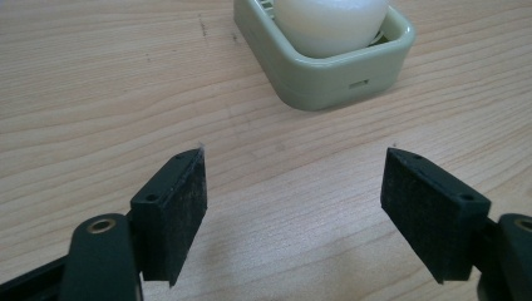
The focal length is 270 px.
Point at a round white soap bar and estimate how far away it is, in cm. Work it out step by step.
Location: (329, 28)
Opposite edges: (280, 28), (378, 28)
Apparent size = 378 - 280 = 98 px
Actual size ~ 5.6 cm
Depth = focal length * actual size / apparent size = 270 * 5.6 / 98 = 15.4 cm
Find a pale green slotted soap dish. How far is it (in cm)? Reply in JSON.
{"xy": [316, 84], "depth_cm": 15.0}
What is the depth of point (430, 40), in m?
0.208
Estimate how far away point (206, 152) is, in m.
0.151
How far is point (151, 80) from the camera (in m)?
0.179
